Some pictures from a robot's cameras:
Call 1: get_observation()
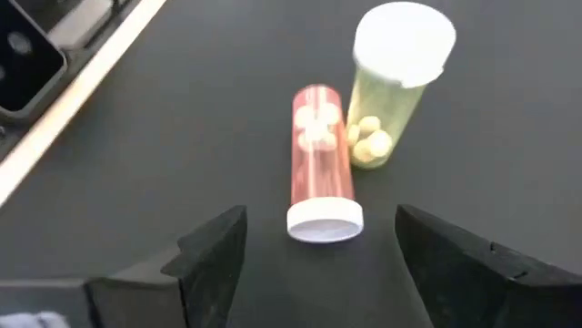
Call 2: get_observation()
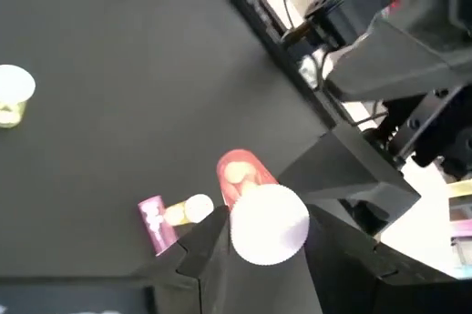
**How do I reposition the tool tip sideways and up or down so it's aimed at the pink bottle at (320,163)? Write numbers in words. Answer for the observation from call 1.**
Left zero centimetres, then up two centimetres.

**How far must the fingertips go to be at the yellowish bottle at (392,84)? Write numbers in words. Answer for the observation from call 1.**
Five centimetres.

